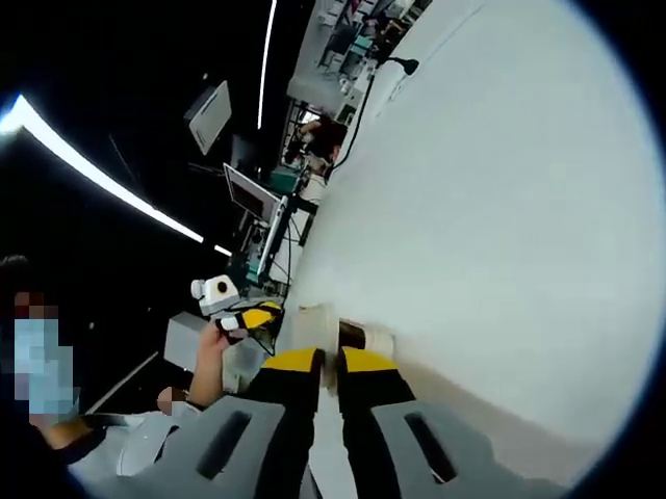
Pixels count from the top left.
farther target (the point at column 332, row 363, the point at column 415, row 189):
the point at column 415, row 189
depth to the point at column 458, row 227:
11.3 cm
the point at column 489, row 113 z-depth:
10.0 cm
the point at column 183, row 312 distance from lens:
438.2 cm
